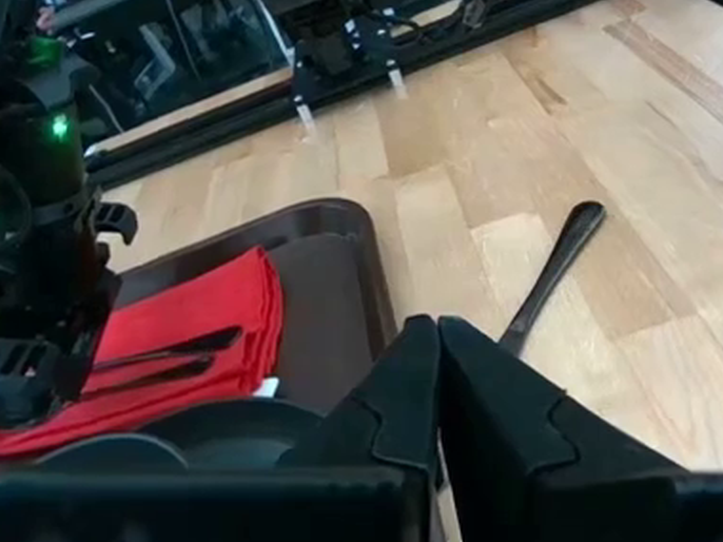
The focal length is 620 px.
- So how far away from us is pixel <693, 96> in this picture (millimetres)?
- approximately 457 mm
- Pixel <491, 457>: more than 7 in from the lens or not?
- nope
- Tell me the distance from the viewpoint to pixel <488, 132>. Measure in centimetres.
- approximately 52.5 cm
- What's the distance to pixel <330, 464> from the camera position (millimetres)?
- approximately 62 mm
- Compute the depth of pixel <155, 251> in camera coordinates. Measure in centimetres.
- approximately 58.4 cm
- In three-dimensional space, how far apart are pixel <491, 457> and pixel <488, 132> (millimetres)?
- approximately 481 mm
